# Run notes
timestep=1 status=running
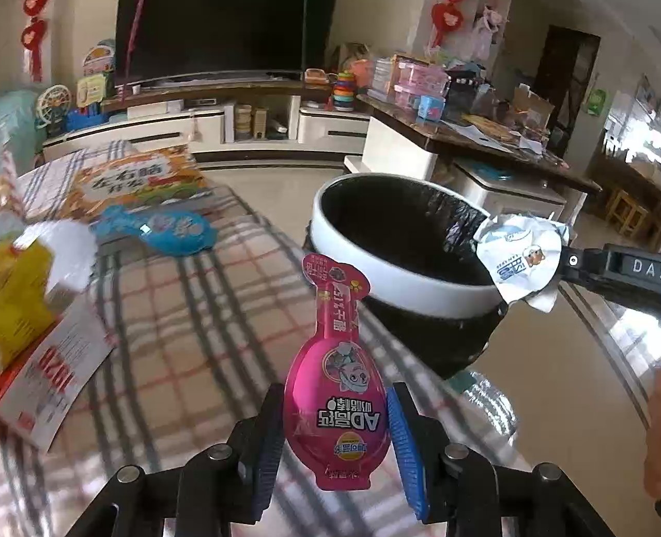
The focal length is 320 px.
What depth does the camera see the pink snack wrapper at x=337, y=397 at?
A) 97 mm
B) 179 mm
A) 97 mm
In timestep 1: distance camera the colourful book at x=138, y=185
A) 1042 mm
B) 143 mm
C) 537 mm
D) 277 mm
D) 277 mm
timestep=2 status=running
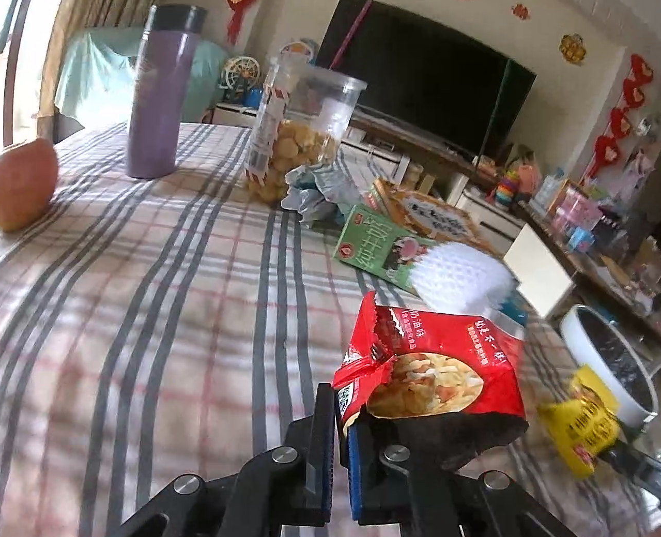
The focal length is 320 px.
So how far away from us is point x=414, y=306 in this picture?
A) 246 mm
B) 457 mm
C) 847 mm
A) 246 mm
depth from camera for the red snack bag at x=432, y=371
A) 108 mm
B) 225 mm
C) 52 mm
A) 108 mm
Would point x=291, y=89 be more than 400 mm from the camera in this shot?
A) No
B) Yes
A) No
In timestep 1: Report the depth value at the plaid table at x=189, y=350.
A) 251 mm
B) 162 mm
B) 162 mm
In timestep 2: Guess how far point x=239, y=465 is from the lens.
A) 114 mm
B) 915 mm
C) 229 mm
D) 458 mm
A) 114 mm
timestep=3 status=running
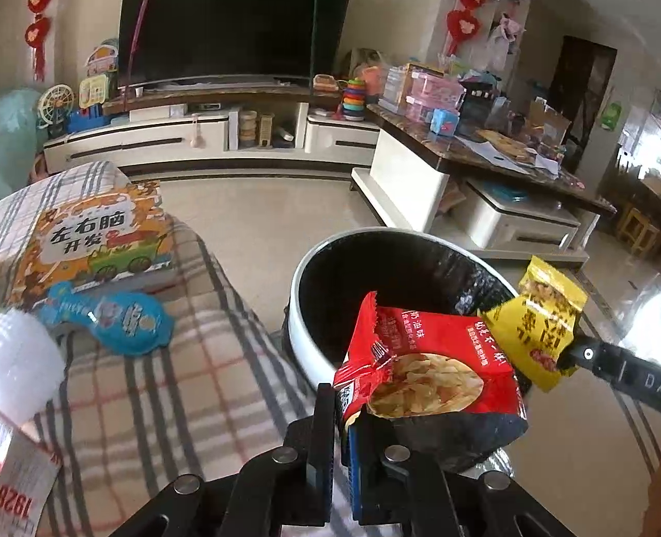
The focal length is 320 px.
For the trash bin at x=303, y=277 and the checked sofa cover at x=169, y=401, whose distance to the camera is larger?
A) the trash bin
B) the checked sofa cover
A) the trash bin
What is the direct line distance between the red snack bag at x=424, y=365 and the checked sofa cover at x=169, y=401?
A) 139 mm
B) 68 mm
A) 139 mm
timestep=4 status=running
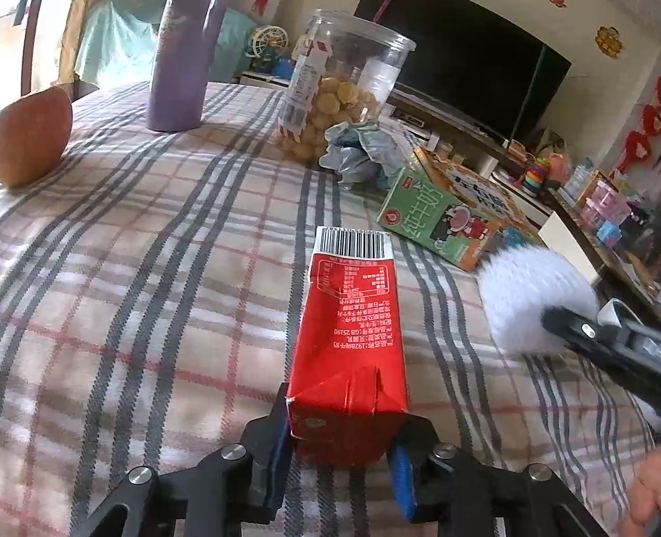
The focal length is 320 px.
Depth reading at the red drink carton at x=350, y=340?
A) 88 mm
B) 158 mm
A) 88 mm
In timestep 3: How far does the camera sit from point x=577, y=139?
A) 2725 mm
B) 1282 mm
A) 2725 mm
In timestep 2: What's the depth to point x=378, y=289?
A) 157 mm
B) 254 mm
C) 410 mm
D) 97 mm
B) 254 mm
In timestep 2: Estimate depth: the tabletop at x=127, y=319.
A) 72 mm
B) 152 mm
B) 152 mm
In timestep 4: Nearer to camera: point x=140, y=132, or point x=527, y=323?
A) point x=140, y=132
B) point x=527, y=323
B) point x=527, y=323
